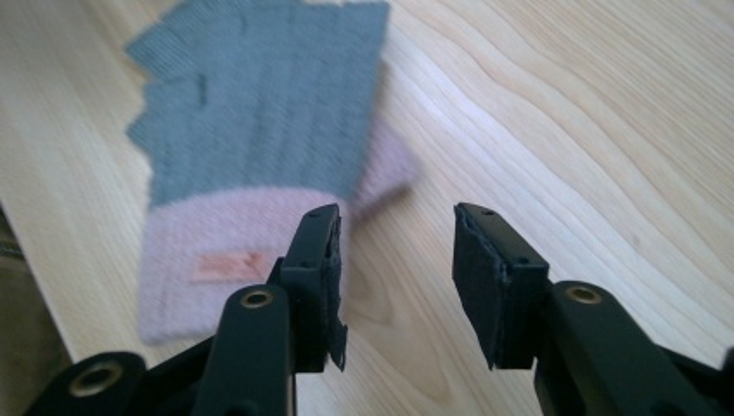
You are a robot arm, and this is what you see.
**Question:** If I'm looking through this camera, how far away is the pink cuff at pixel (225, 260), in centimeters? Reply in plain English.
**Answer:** The camera is separated from the pink cuff at pixel (225, 260) by 13.3 cm.

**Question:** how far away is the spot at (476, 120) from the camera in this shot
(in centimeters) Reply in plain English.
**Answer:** Measured from the camera, the spot at (476, 120) is 17.6 cm away.

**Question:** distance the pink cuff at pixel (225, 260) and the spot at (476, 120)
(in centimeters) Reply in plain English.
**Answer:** The straight-line distance between the pink cuff at pixel (225, 260) and the spot at (476, 120) is 12.6 cm.

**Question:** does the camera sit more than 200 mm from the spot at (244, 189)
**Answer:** No.

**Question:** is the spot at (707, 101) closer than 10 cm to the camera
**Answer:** No.

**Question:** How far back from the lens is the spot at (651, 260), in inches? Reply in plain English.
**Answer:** The range from the camera to the spot at (651, 260) is 6.1 in.

